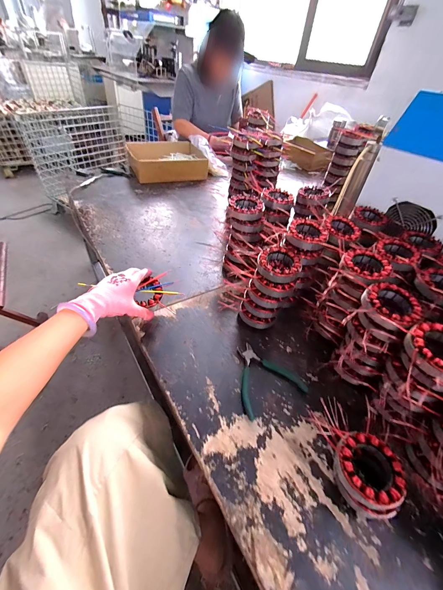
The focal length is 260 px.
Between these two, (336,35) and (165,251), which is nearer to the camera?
(165,251)

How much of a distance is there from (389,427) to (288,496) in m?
0.205

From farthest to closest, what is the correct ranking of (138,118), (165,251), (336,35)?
(138,118) → (336,35) → (165,251)

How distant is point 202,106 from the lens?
54.49 inches

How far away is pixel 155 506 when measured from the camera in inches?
15.59

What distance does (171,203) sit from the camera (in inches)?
39.39

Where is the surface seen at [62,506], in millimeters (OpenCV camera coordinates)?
(-214, 285, 346)

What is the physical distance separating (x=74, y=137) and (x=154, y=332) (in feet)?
7.030

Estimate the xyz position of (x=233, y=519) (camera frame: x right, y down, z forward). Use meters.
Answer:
(0.016, 0.298, 0.340)

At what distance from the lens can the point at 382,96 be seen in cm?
174.5

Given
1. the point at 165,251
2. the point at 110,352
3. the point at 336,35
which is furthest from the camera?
the point at 336,35

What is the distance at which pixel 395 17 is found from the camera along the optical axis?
147.9 centimetres

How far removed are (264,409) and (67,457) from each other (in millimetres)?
314

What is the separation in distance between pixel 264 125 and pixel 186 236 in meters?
0.624

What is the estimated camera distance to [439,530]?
1.178 feet

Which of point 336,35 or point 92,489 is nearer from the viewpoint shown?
point 92,489

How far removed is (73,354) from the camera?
3.629 feet

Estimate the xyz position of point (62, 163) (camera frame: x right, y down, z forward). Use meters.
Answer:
(-1.170, -0.970, 1.891)

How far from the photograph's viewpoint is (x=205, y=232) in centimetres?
86.4

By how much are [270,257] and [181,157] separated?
3.119 ft

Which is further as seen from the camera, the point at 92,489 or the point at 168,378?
the point at 168,378

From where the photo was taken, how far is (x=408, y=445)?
0.425 m

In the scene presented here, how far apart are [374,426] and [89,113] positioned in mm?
2594
